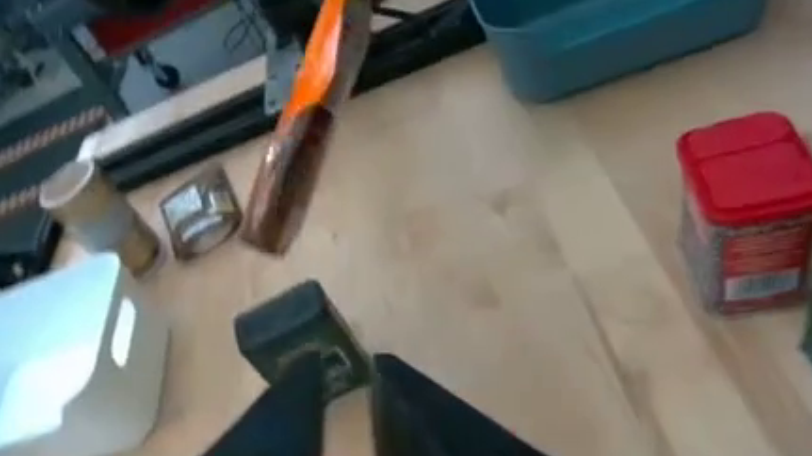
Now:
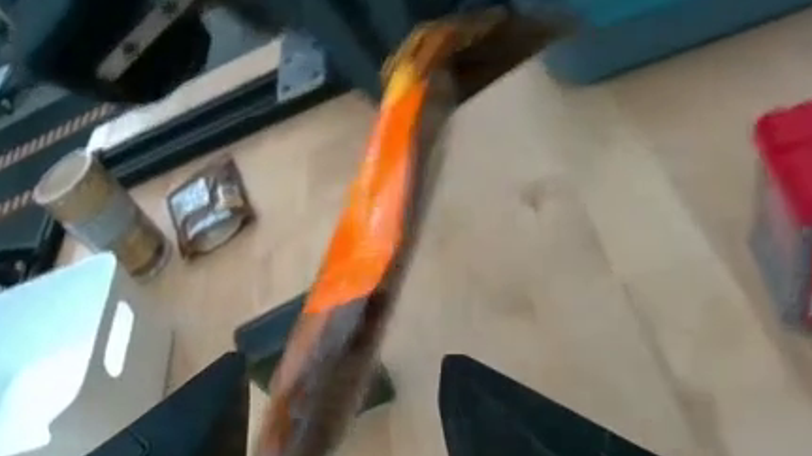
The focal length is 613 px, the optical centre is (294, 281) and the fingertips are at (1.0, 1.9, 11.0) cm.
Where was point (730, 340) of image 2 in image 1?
[661, 324]
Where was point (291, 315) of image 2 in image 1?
[293, 301]
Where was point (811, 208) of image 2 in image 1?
[717, 210]
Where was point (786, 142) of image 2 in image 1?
[703, 156]
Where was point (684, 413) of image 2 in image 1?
[624, 387]
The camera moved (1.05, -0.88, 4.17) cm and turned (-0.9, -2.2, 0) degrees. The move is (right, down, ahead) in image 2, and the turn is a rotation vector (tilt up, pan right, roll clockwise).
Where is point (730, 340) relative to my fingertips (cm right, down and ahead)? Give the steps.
Same point in image 1: (661, 324)
Lens distortion: small
With the camera's turn undone = (661, 324) rotated by (0.9, 2.2, 0) degrees = (693, 315)
Disparity in x = 693 − 730 = -37 px
Pixels from centre = 693 − 294 = 399 px
Depth = (focal length × move right − pixels from centre × move ahead) / disparity = (613 × 1.05 − 399 × 4.17) / (-37) = (643.65 − 1663.83) / (-37) = -1020.18 / (-37) = 27.6 cm
Right of the camera ≈ 19.9 cm
Down from the camera ≈ 2.7 cm
Offset = (right, down, depth) − fingertips = (19.9, 2.7, 27.6) − (1.0, 1.9, 11.0) = (18.9, 0.8, 16.6) cm
If I closed now, would that point be between the fingertips? no
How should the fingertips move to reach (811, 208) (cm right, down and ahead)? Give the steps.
Same point in image 1: (717, 210)
Lens distortion: small
With the camera's turn undone = (717, 210) rotated by (0.9, 2.2, 0) degrees = (754, 198)
Disparity in x = 754 − 811 = -57 px
Pixels from centre = 754 − 294 = 460 px
Depth = (focal length × move right − pixels from centre × move ahead) / disparity = (613 × 1.05 − 460 × 4.17) / (-57) = (643.65 − 1918.2) / (-57) = -1274.55 / (-57) = 22.4 cm
Right of the camera ≈ 19.2 cm
Down from the camera ≈ -2.7 cm
Offset = (right, down, depth) − fingertips = (19.2, -2.7, 22.4) − (1.0, 1.9, 11.0) = (18.2, -4.6, 11.4) cm
If I closed now, would that point be between the fingertips? no
